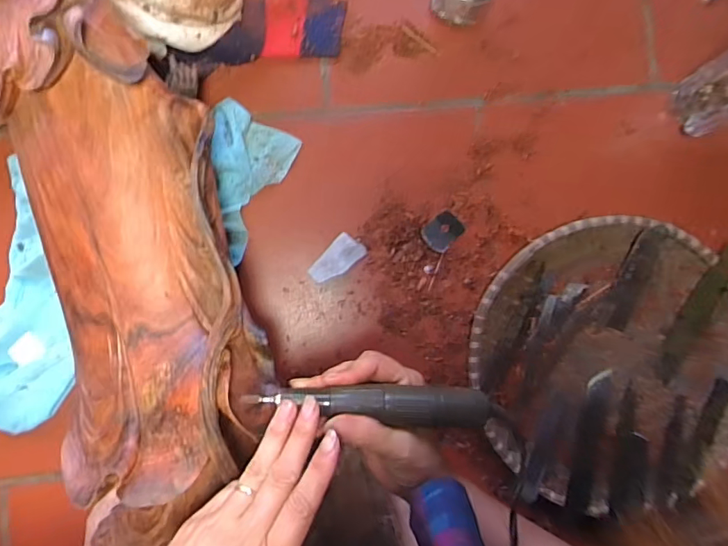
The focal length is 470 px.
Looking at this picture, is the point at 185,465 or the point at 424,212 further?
the point at 424,212

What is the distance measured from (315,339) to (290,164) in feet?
0.690

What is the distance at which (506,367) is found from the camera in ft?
1.826

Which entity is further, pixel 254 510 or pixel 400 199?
pixel 400 199

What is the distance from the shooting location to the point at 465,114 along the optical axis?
1.928 ft

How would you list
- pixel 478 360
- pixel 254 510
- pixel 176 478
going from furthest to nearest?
pixel 478 360
pixel 176 478
pixel 254 510

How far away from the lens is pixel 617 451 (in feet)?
1.854

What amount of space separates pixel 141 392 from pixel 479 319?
0.364 meters

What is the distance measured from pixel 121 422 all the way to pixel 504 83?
546mm

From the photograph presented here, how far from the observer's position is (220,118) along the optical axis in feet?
1.686

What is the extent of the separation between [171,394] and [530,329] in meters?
0.406

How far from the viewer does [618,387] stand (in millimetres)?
575

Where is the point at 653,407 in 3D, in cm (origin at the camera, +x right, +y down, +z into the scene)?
(33.9, 15.8, 57.8)

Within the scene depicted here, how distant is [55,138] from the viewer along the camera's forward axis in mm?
340

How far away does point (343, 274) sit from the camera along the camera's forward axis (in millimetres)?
558

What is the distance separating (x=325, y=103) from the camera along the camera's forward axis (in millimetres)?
575

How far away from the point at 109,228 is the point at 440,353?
0.385 m

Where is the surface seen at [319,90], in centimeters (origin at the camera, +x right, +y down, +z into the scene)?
(-5.4, -22.2, 57.3)

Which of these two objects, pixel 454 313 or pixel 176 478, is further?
pixel 454 313

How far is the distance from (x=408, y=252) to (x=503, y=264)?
0.113 meters

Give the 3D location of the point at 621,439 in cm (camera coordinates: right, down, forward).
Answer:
(29.9, 19.4, 57.1)

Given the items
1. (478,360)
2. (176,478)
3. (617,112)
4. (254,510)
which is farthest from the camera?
(617,112)

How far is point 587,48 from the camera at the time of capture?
62.0cm
